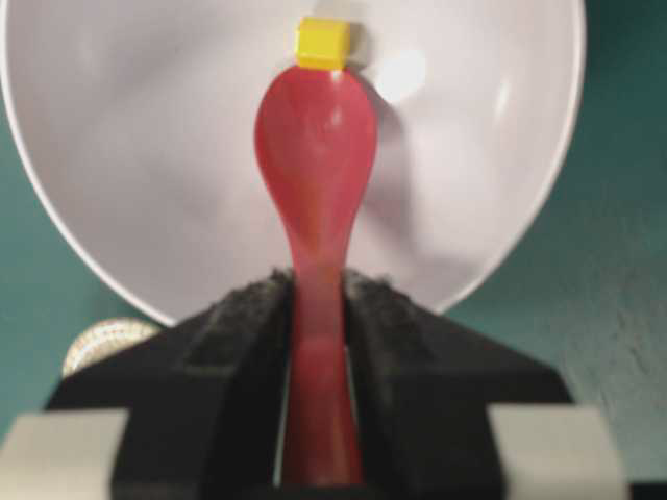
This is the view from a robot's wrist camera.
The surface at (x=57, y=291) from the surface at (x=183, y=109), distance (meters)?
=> 0.109 m.
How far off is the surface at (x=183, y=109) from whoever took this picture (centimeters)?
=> 22.8 cm.
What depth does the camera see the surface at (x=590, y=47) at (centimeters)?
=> 21.7 cm.
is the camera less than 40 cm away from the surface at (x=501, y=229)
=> Yes.
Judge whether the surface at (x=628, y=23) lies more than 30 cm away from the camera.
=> No.
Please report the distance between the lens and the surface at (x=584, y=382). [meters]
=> 0.245 m.
